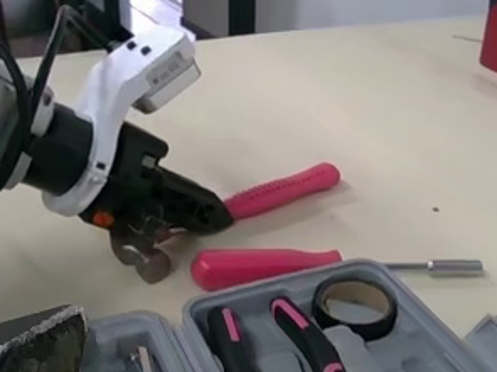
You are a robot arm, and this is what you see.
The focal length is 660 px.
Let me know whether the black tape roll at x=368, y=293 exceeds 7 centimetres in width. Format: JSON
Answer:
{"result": false}
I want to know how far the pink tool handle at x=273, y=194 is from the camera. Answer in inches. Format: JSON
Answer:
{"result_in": 17}
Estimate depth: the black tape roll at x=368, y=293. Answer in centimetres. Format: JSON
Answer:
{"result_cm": 35}
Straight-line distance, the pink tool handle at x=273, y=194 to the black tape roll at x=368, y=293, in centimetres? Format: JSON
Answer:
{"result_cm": 12}
